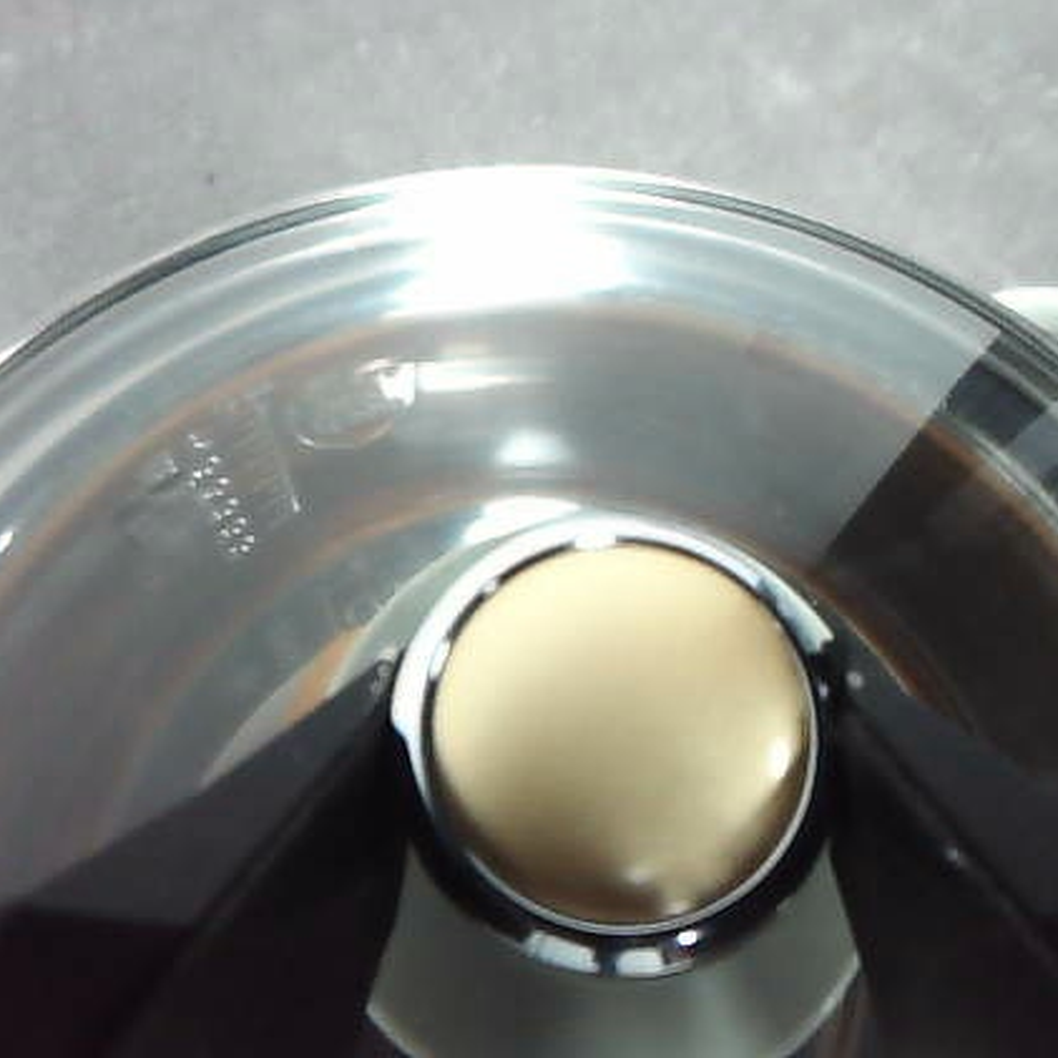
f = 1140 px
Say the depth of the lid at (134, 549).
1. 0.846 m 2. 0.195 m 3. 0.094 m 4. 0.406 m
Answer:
2.
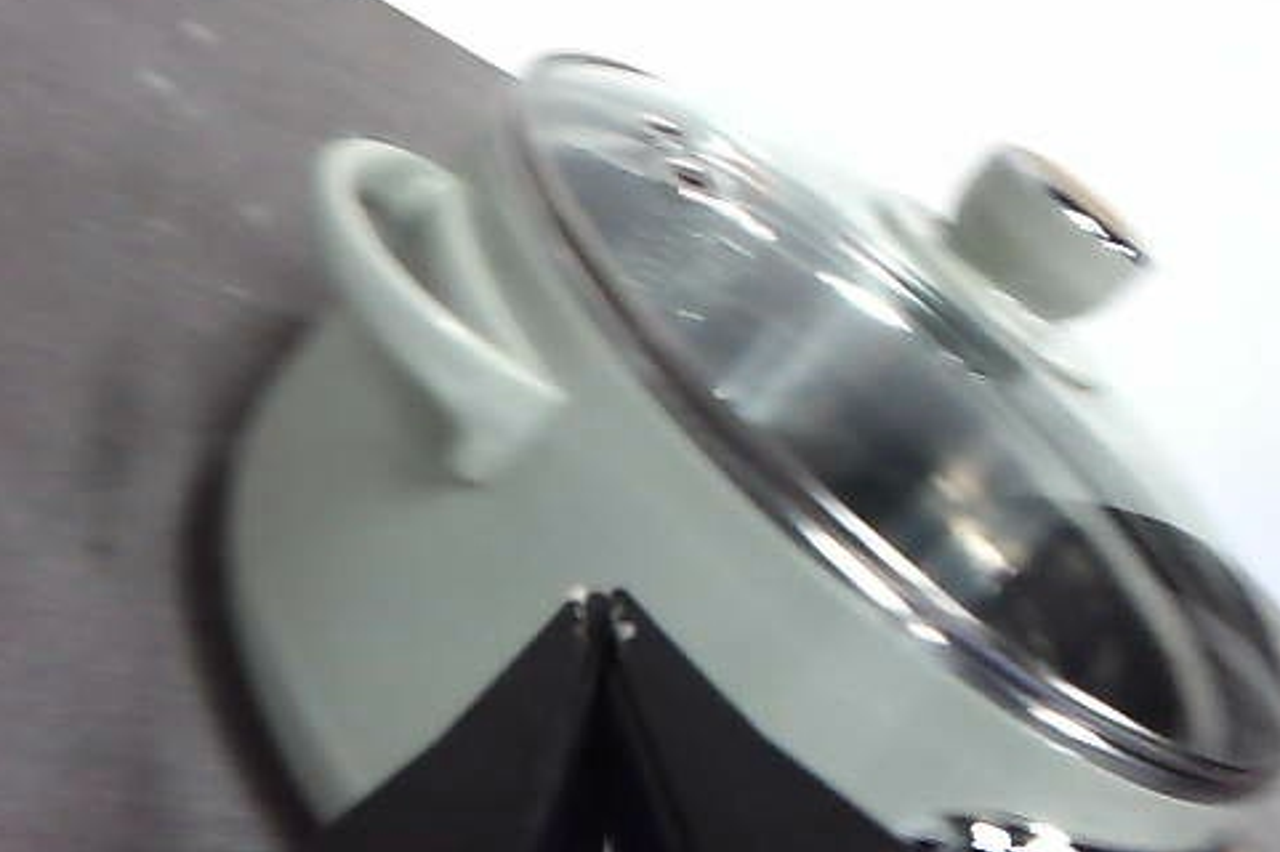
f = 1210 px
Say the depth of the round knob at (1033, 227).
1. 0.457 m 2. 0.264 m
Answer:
2.
